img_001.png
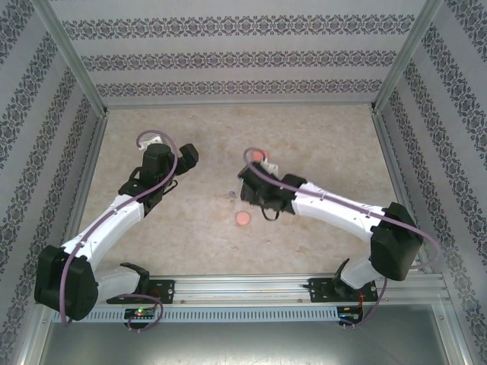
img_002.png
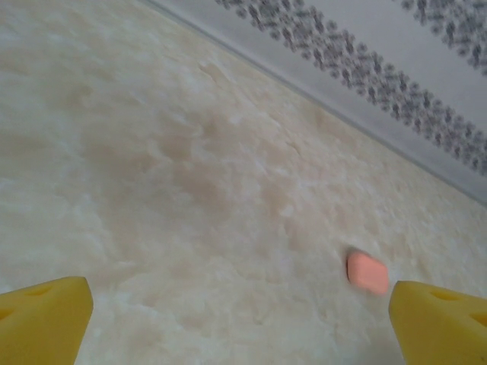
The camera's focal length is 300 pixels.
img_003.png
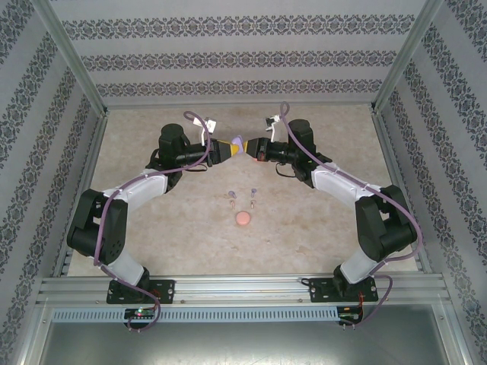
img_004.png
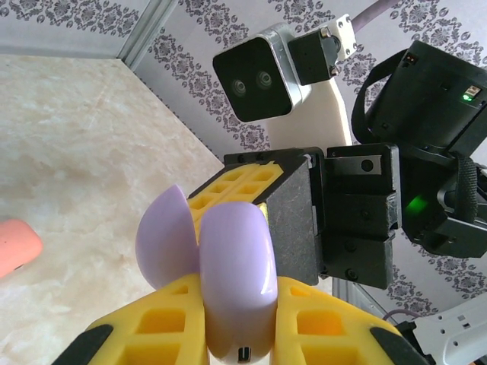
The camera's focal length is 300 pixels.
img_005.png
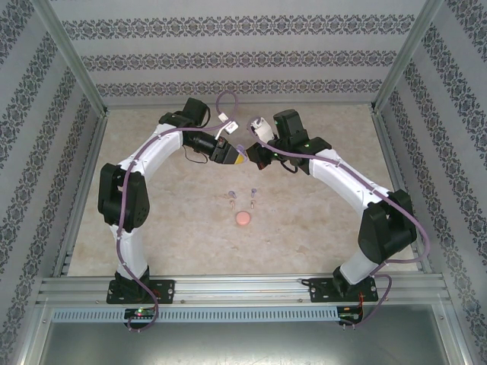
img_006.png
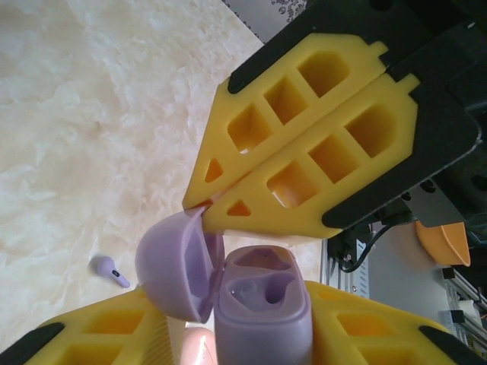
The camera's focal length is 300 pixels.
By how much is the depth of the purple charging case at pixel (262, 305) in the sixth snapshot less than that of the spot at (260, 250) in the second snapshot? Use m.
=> 0.265 metres
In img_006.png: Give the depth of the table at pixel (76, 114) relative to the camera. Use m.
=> 0.286 metres
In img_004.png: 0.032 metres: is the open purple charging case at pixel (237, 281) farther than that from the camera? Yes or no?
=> yes
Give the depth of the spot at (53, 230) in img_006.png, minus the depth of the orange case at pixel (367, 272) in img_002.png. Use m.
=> -0.127 metres
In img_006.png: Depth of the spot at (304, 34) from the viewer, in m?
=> 0.076 metres
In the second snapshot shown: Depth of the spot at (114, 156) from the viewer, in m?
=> 0.295 metres
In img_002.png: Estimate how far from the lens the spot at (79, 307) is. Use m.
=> 0.089 metres
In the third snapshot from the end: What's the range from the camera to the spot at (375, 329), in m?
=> 0.062 metres
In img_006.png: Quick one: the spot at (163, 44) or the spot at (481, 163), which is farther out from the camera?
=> the spot at (163, 44)
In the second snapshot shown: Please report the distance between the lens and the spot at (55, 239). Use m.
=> 0.240 metres
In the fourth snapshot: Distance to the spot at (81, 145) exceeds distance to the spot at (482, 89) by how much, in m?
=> 0.263 metres
